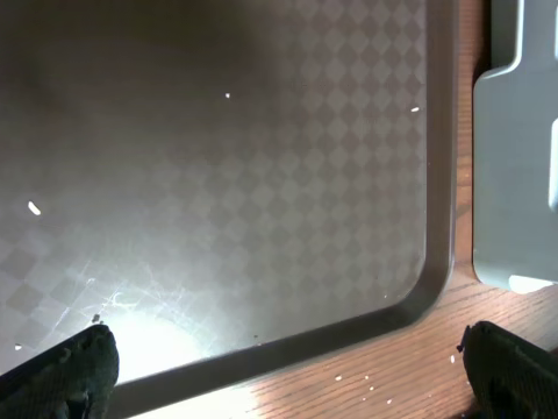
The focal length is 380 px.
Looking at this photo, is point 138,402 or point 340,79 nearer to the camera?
point 138,402

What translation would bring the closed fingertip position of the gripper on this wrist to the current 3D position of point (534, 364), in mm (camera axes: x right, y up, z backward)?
(47, 5, 26)

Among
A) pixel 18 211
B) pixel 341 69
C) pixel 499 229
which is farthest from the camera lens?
pixel 499 229

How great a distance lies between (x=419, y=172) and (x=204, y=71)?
0.533 feet

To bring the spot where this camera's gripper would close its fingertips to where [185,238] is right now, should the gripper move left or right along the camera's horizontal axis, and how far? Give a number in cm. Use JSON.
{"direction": "left", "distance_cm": 5.2}

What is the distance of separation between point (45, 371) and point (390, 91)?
0.783ft

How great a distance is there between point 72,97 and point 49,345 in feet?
0.40

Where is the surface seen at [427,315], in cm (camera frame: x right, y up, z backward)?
(10.8, -7.8, -27.2)

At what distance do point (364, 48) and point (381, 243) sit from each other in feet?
0.42

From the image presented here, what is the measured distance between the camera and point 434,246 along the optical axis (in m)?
0.28

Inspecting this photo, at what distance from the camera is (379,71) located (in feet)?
0.80

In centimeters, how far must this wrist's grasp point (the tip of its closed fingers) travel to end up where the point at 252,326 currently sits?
14.2

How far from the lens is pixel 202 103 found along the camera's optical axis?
20.1cm

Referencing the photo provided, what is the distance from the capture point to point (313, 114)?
22.8cm

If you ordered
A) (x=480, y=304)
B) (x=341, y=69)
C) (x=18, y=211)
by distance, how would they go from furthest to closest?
1. (x=480, y=304)
2. (x=341, y=69)
3. (x=18, y=211)

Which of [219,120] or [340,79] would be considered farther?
[340,79]

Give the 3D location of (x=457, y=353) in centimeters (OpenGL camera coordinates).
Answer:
(15.3, -12.3, -31.8)

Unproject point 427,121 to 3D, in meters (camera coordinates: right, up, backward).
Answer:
(0.105, 0.062, -0.264)

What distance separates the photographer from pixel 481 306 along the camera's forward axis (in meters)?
0.32

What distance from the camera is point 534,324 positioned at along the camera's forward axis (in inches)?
14.11

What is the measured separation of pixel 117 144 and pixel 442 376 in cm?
30.6

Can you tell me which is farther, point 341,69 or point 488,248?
point 488,248

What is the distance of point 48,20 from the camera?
0.17 metres

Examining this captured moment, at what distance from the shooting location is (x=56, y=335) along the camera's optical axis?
7.39 inches

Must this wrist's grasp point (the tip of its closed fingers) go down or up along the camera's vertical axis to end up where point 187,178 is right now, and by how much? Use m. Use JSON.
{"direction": "up", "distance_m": 0.050}

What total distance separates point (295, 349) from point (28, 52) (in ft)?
0.70

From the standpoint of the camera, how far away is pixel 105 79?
181 mm
